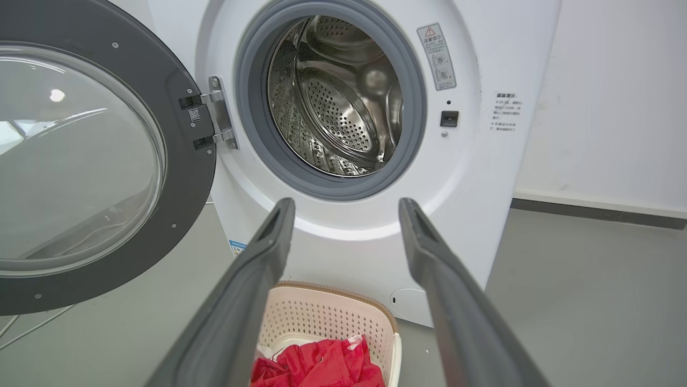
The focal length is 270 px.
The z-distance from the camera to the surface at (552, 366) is 51.7 centimeters.
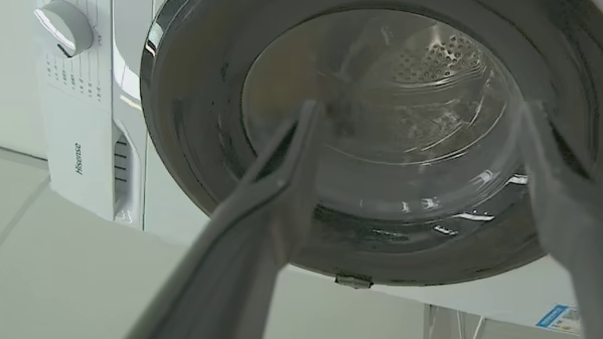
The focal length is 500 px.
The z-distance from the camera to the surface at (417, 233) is 63.2 centimeters.
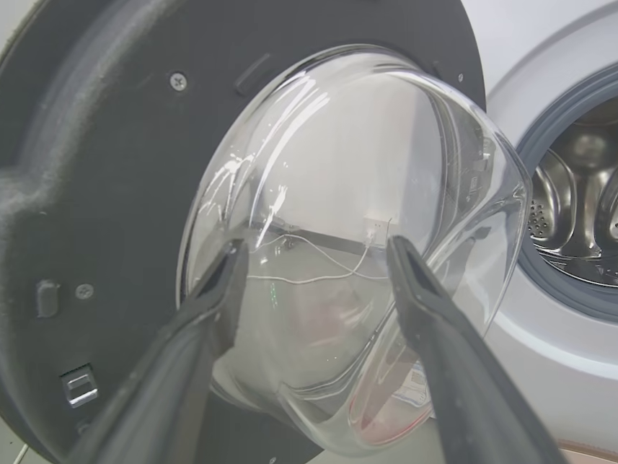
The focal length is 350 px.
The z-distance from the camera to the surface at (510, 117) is 43.5 centimeters.
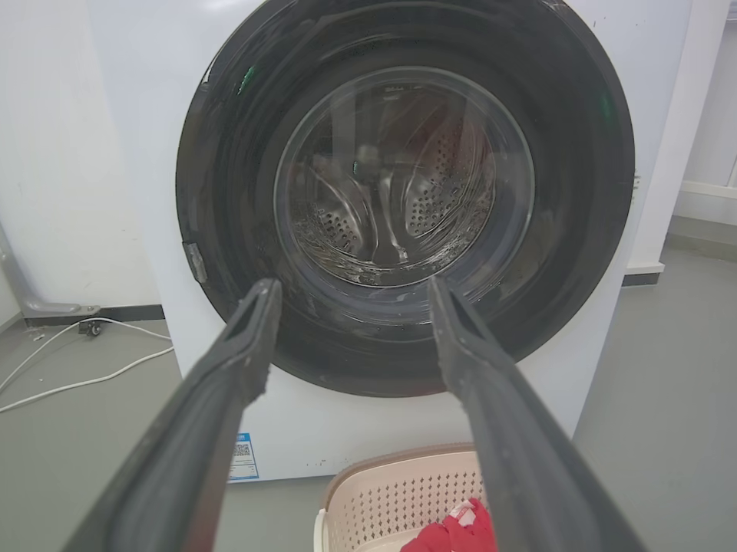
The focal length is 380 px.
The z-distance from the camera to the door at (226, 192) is 39.3 centimeters.
